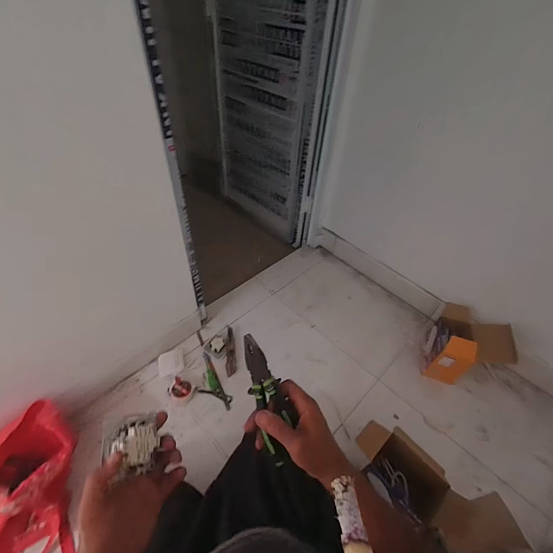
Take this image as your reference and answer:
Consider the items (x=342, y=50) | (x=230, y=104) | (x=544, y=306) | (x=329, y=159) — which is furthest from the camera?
(x=230, y=104)

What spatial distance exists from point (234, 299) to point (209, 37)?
1.094 m

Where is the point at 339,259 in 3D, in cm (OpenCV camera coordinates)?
(28.4, -7.7, 130.9)

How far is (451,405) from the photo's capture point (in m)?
0.896

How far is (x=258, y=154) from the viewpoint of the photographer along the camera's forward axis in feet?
4.389

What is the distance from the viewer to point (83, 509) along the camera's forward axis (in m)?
0.301

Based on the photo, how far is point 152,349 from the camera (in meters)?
0.989

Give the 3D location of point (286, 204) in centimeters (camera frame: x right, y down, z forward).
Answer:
(4.7, -33.0, 133.3)

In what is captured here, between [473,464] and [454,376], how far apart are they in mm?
252

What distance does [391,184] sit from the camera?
3.404 feet

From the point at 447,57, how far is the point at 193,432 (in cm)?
116.1

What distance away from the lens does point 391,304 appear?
1138 mm

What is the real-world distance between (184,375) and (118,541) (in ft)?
1.964

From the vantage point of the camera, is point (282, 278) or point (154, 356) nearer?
point (154, 356)

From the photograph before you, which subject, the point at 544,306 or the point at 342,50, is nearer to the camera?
the point at 544,306

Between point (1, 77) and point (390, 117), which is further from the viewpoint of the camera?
point (390, 117)

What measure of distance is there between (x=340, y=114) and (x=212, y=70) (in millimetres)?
677

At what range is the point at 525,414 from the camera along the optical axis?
944mm

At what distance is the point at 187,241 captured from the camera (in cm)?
80.0

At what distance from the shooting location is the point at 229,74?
3.999ft

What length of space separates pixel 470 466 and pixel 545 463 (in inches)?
8.97

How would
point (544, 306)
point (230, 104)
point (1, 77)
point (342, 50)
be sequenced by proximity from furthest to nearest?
point (230, 104), point (342, 50), point (544, 306), point (1, 77)

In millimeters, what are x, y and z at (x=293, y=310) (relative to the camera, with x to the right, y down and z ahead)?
(62, 127, 1087)
